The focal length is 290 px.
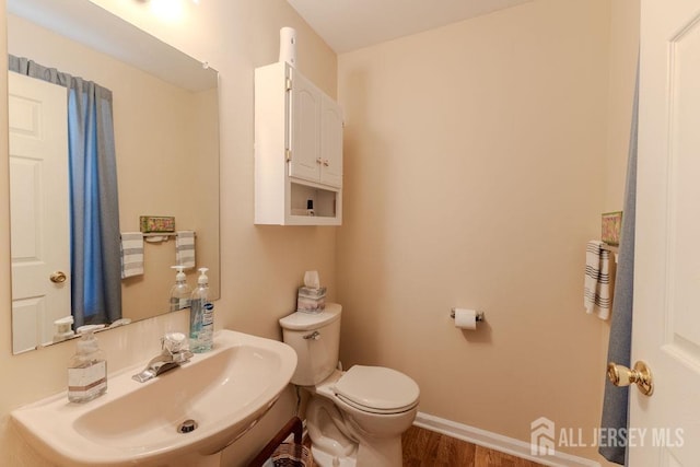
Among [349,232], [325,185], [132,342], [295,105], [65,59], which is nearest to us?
[65,59]

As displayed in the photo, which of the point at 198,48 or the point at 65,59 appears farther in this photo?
the point at 198,48

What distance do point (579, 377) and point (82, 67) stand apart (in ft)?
7.91

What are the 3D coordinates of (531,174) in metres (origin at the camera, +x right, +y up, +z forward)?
(1.00, 0.33, 1.60)

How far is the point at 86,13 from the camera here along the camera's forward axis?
801mm

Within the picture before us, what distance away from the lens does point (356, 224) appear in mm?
2041

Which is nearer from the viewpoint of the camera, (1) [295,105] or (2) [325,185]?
(1) [295,105]

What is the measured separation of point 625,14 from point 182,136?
192 cm

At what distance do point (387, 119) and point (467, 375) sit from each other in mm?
1687

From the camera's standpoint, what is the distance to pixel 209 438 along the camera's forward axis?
2.03 ft

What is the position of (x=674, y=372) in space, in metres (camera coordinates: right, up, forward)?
(0.58, -0.25, 0.52)

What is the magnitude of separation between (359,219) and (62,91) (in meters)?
1.53

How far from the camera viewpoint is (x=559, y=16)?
59.7 inches

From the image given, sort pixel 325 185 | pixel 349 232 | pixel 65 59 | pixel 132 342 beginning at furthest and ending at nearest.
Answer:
pixel 349 232 → pixel 325 185 → pixel 132 342 → pixel 65 59

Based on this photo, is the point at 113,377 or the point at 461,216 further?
the point at 461,216

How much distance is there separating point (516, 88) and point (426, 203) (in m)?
0.80

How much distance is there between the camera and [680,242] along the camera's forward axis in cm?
52

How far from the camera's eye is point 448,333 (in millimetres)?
1798

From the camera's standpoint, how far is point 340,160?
67.3 inches

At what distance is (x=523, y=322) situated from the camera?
1.64m

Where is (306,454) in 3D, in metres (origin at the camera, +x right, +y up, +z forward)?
(-0.21, -1.10, 1.45)

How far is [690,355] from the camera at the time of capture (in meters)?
0.49

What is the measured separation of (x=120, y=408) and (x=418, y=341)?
155cm
